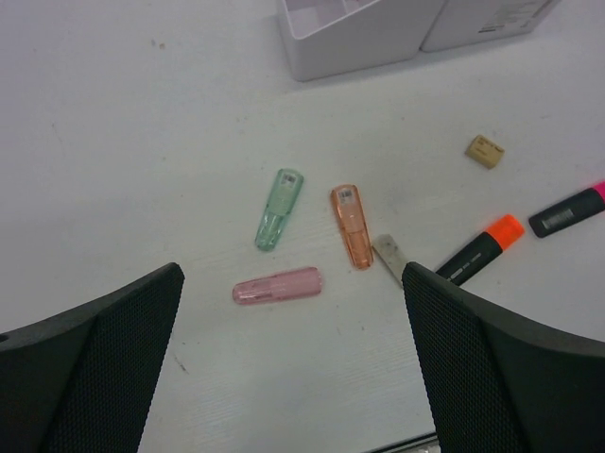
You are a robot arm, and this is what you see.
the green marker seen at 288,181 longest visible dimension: 9 centimetres
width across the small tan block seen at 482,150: 3 centimetres
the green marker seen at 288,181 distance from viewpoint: 37 centimetres
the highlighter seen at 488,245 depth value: 36 centimetres
